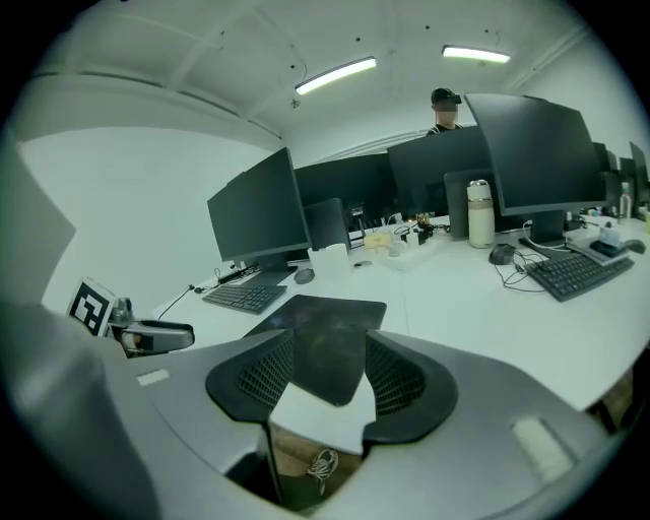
Is the surface at x=195, y=215 less than 90cm away from where the picture was taken? Reply YES or NO.

NO

Q: distance between the surface at x=373, y=344 and the surface at x=195, y=215? I need it in cm. Tell me briefly.

About 213.3cm, straight-line.

what is distance of the surface at x=228, y=141 to the camera
I need it in cm. Tell me briefly.

186.9cm.

How far away from the viewer does the surface at x=239, y=303 sit? I need it in cm. Tell me briefly.

42.8cm or so.

Can you estimate how far the surface at x=239, y=303 is from the surface at x=356, y=127? I need it in cm. Answer in a sentence.

That's roughly 360.6cm.

What depth does the camera see the surface at x=315, y=195 at? I need it in cm. Answer in a sentence.

It's 74.3cm away.

Based on this photo, what's the distance between the surface at x=402, y=155 and the surface at x=315, y=195? I need it in cm. Tell me briefly.

Close to 47.9cm.

